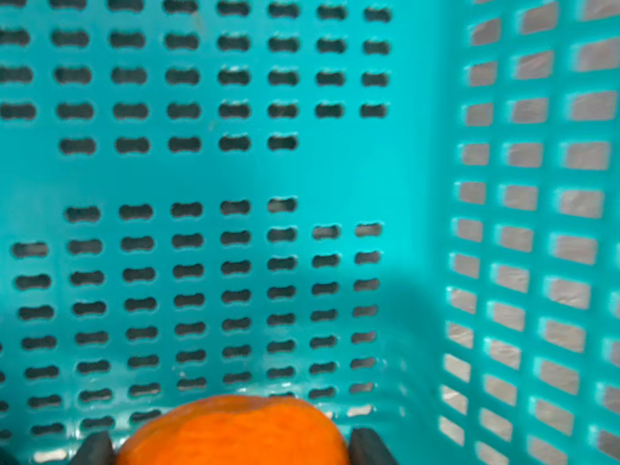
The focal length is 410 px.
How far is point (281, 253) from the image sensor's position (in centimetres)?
14.0

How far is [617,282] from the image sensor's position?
0.11 metres

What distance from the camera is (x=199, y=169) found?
0.404 ft

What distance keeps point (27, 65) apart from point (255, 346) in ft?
0.36

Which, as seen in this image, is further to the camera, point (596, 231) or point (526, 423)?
point (526, 423)

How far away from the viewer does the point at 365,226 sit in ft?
0.50

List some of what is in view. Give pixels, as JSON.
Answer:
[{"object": "teal basket", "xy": [581, 180]}]

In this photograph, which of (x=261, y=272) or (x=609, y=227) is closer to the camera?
(x=609, y=227)

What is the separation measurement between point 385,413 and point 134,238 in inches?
4.54

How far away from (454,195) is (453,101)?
2.8 cm

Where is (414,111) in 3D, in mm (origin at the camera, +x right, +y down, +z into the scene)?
(32, -37, 145)

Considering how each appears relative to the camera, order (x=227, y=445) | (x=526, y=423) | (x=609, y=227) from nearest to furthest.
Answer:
1. (x=227, y=445)
2. (x=609, y=227)
3. (x=526, y=423)

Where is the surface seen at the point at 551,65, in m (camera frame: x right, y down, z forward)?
(0.058, -0.039, 0.118)

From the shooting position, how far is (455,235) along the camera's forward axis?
0.15 meters

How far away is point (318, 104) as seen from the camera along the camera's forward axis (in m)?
0.14

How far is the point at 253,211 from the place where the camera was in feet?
0.44

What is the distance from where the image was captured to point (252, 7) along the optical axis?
119 mm

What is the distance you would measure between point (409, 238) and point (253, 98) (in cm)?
7.3
